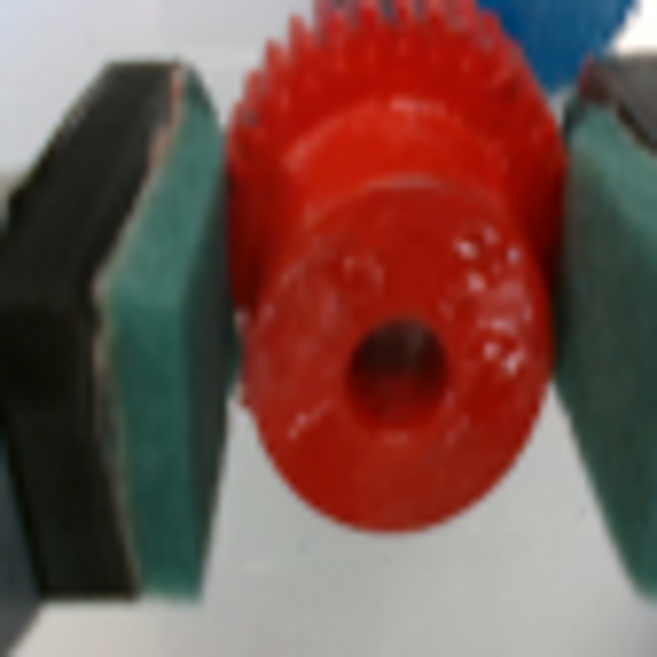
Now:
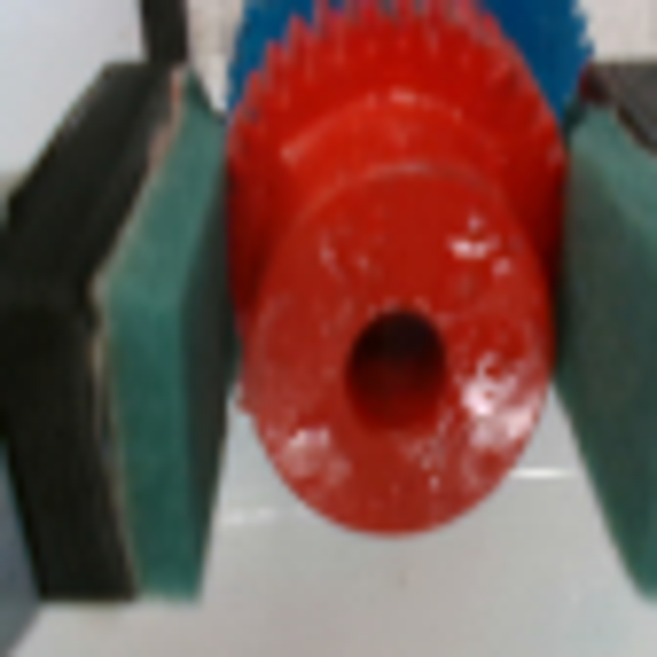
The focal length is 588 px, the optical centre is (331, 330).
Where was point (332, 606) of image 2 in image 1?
[371, 621]
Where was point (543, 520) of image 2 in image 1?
[569, 526]
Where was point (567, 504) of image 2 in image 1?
[590, 510]
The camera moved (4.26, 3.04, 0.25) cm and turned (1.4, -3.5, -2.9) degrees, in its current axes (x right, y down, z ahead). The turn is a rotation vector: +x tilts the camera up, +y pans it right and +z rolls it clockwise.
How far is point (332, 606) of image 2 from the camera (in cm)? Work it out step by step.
Same point in image 1: (371, 621)
Lens distortion: too large to triangulate
Depth by eye ≈ 39.9 cm
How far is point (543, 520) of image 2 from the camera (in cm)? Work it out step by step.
Same point in image 1: (569, 526)
Lens distortion: too large to triangulate
Depth by eye ≈ 37.5 cm
